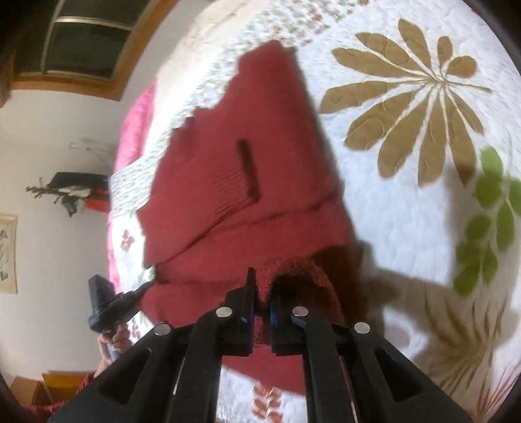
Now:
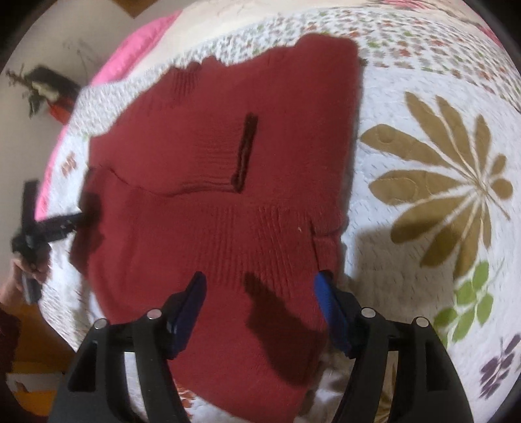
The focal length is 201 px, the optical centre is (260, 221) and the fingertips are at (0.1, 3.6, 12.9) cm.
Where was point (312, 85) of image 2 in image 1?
[267, 93]
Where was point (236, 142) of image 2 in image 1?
[239, 165]
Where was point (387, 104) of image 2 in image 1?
[324, 71]
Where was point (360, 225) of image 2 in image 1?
[354, 179]
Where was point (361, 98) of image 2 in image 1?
[305, 79]
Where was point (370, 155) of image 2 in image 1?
[333, 120]
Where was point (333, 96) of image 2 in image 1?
[284, 92]
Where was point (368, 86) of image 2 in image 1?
[305, 66]
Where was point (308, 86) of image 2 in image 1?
[265, 96]
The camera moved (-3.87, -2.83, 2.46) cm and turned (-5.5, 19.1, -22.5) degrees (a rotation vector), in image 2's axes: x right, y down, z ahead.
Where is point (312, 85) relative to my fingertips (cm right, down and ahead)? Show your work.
Same point in image 1: (267, 93)
Lens distortion: large, but it mostly cancels out here
Without the rotation = (267, 93) rotated by (5.5, -19.1, 22.5) degrees = (256, 64)
Parallax in x = 256 - 312 = -56 px
Pixels from centre = 256 - 260 = -4 px
Depth = (focal length * move right - pixels from centre * move ahead) / parallax = (201 * (-3.87) - (-4) * 2.46) / (-56) = (-777.87 - (-9.84)) / (-56) = -768.03 / (-56) = 13.7 cm
Right of the camera ≈ 4.4 cm
Down from the camera ≈ -11.6 cm
Offset = (right, down, depth) - fingertips = (4.4, -11.6, 13.7) - (0.1, 3.6, 12.9) = (4.3, -15.2, 0.8) cm
Would the fingertips close on that exact spot? no
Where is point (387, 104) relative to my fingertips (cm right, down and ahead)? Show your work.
Same point in image 1: (324, 71)
Lens distortion: too large to triangulate
Depth by eye ≈ 11.2 cm
Right of the camera ≈ 9.8 cm
Down from the camera ≈ -9.1 cm
Offset = (right, down, depth) - fingertips = (9.8, -9.1, 11.2) - (0.1, 3.6, 12.9) = (9.7, -12.7, -1.7) cm
Would the fingertips close on that exact spot? no
